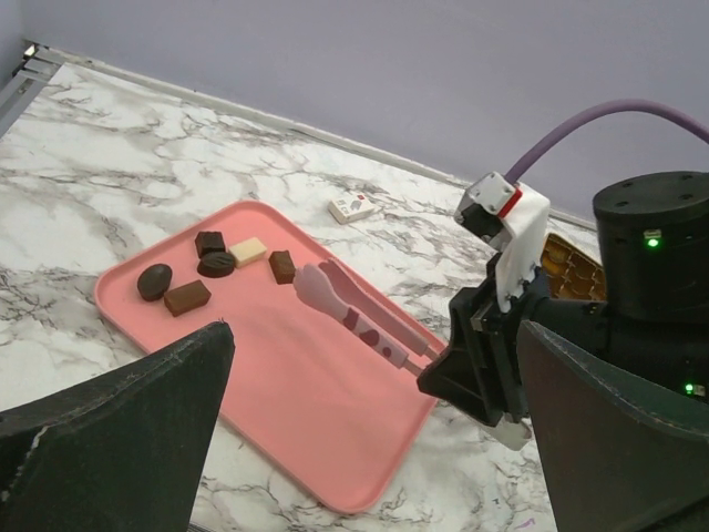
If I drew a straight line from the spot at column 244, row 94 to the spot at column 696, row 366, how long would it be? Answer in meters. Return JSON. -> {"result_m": 0.655}
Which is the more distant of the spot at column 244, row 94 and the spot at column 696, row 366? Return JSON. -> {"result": "spot at column 244, row 94"}
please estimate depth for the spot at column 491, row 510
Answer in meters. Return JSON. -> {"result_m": 0.429}
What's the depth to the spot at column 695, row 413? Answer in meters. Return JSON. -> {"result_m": 0.073}
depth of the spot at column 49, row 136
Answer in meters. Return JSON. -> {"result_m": 0.537}
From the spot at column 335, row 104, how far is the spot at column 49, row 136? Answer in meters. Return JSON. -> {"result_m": 0.362}
